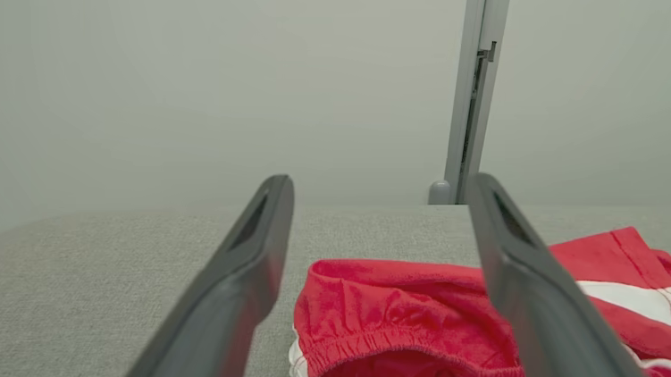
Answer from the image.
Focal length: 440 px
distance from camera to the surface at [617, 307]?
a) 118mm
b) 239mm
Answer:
b)
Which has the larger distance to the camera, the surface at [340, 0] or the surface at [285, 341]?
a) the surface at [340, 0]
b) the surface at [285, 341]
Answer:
a)
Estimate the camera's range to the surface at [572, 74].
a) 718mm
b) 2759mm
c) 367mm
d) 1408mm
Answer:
a)
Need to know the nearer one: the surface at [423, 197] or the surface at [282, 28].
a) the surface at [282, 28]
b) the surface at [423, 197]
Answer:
a)
